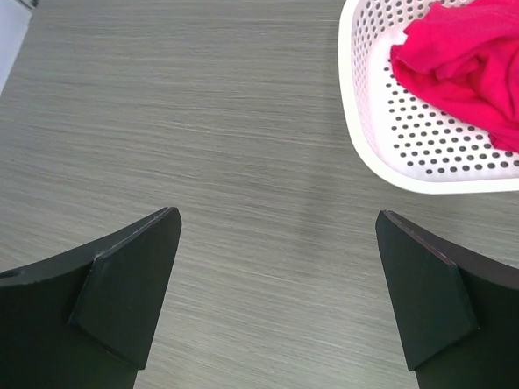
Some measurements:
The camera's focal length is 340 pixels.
**which way to nudge the arm for the basket @ [419, 148], left or right
Answer in a sentence.**
Pretty sure it's right.

**What's the straight-line gap from fingertip to the red cloth @ [474, 60]? Tell me briefly.**
About 12.0 inches from the red cloth @ [474, 60].

